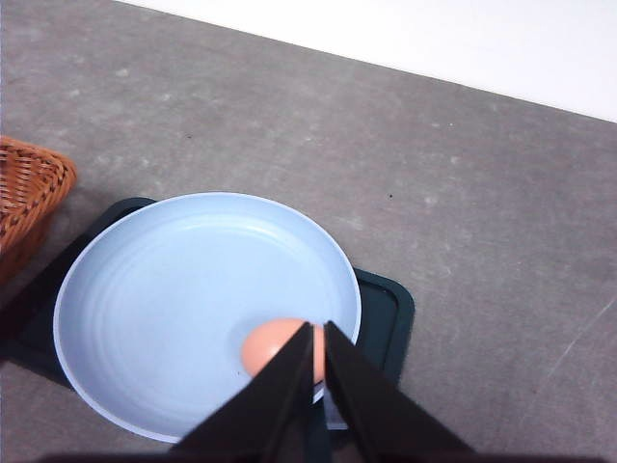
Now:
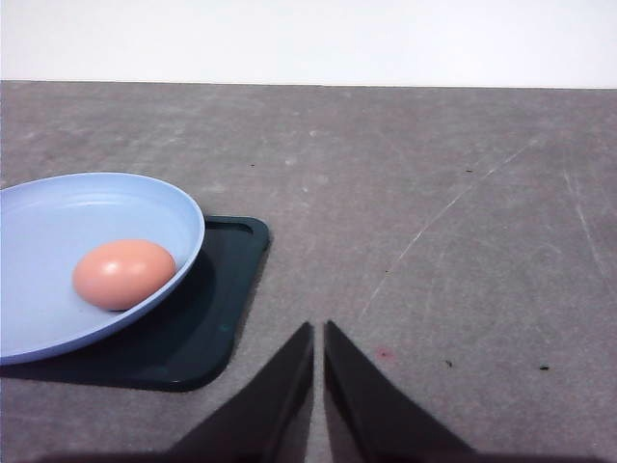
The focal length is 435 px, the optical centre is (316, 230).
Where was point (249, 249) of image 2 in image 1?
[395, 327]
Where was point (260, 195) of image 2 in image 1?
[401, 244]
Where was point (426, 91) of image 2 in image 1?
[581, 121]
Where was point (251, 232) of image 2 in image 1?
[396, 304]
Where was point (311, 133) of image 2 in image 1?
[453, 161]
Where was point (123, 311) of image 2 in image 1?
hidden
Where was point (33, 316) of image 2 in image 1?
[194, 367]
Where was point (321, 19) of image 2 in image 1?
[489, 16]
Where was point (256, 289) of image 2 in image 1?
[401, 381]
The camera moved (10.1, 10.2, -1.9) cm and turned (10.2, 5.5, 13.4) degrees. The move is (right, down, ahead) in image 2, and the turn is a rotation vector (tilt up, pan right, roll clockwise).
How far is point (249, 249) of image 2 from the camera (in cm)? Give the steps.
Same point in image 1: (395, 327)
Lens distortion: small
Corrected for the turn = (395, 327) rotated by (-10.2, -5.5, -13.4) degrees = (386, 392)
Shift in y = 392 - 249 = 143 px
Pixels from centre = 392 - 230 = 162 px
Depth = (focal length * move down - pixels from centre * move ahead) / shift = (435 * 10.2 - 162 * (-1.9)) / 143 = (4437 - (-307.8)) / 143 = 4744.8 / 143 = 33.2 cm
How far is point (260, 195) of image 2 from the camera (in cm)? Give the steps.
Same point in image 1: (401, 244)
Lens distortion: small
Corrected for the turn = (401, 244) rotated by (-10.2, -5.5, -13.4) degrees = (370, 306)
Shift in y = 306 - 195 = 111 px
Pixels from centre = 306 - 230 = 76 px
Depth = (focal length * move down - pixels from centre * move ahead) / shift = (435 * 10.2 - 76 * (-1.9)) / 111 = (4437 - (-144.4)) / 111 = 4581.4 / 111 = 41.3 cm
